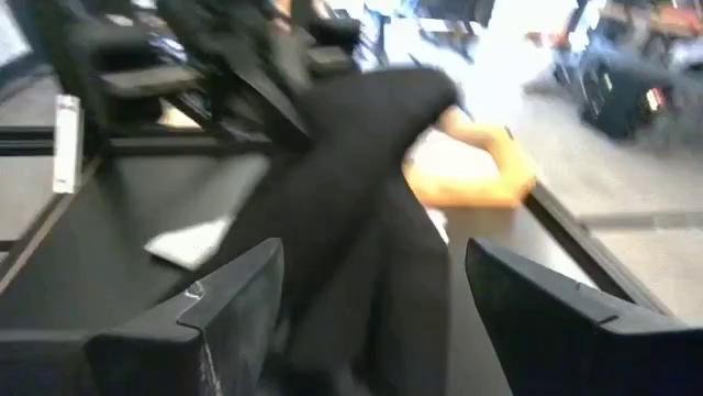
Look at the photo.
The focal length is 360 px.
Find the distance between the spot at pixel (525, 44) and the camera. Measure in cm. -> About 468.5 centimeters
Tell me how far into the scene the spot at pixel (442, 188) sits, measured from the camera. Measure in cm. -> About 56.0 centimeters
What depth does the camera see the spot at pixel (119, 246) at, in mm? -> About 450 millimeters
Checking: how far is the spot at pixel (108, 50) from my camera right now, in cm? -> About 18.3 centimeters
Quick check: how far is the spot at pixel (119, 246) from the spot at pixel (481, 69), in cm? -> About 450.9 centimeters
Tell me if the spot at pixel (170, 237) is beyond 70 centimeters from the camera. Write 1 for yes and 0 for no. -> 0
